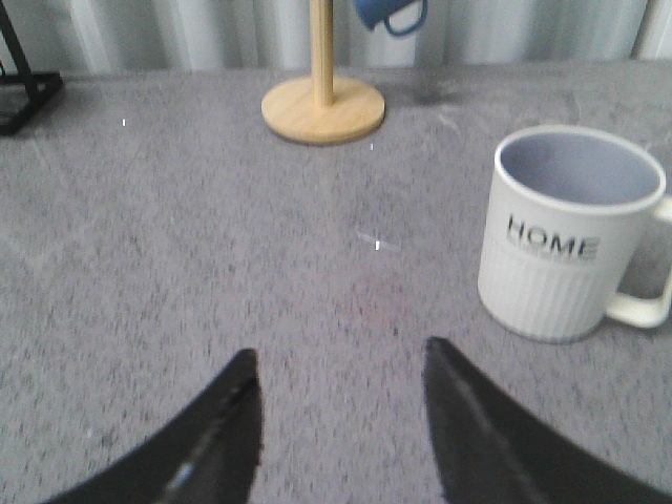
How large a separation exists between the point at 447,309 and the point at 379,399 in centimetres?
8.1

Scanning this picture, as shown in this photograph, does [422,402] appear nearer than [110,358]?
Yes

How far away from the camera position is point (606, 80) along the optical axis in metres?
0.587

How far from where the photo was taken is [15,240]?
1.306 ft

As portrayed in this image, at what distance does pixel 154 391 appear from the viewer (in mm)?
290

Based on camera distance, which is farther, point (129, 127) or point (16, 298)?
point (129, 127)

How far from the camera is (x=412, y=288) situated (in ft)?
1.135

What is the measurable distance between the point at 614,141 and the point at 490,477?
0.272 meters

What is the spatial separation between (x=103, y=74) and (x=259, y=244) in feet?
1.345

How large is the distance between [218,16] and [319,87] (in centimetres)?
21.0

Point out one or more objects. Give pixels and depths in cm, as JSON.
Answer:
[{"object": "cup", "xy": [566, 236], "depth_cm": 25.7}]

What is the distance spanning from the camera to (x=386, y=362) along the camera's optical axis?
30.0 centimetres

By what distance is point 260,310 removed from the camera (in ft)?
1.097

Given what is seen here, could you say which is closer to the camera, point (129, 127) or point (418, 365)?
point (418, 365)

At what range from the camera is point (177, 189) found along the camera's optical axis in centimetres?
44.6

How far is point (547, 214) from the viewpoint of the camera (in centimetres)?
25.5

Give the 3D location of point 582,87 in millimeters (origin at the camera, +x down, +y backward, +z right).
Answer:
(-168, -576, 275)

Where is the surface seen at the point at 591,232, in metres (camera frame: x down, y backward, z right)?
(-0.003, -0.251, 0.125)
